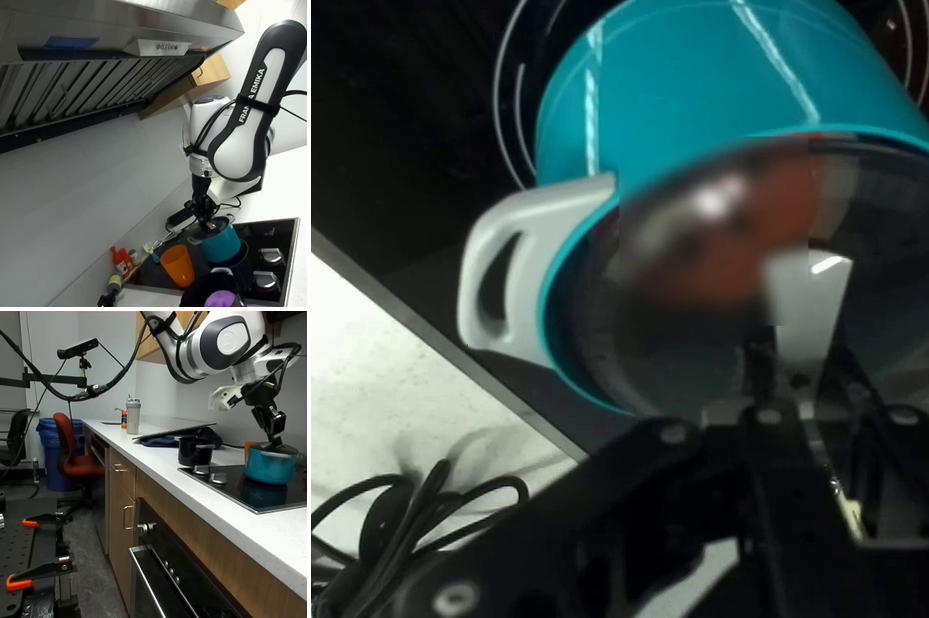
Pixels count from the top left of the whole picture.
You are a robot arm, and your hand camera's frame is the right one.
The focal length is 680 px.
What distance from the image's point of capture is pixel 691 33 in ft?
0.517

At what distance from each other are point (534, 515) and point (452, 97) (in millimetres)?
150

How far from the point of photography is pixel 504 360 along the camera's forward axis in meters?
0.316

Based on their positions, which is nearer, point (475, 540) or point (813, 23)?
point (475, 540)

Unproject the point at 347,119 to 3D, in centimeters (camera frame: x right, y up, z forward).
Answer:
(-8.3, 5.8, 21.3)

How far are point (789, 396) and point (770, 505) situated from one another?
0.144ft

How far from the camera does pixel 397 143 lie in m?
0.221

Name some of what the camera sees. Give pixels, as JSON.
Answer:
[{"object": "glass lid", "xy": [906, 261]}]

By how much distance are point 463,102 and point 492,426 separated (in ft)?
0.651

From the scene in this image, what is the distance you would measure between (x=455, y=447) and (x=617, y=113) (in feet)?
0.883

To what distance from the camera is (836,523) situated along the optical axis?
0.089m

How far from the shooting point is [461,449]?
380 millimetres

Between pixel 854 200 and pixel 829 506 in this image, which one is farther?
pixel 854 200

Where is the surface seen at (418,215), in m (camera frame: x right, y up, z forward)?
(-0.070, 0.033, 0.245)

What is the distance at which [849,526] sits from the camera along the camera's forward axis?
89mm

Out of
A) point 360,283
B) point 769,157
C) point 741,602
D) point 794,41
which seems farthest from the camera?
point 360,283

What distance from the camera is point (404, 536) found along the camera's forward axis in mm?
325

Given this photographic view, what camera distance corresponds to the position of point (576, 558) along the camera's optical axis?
0.094 metres
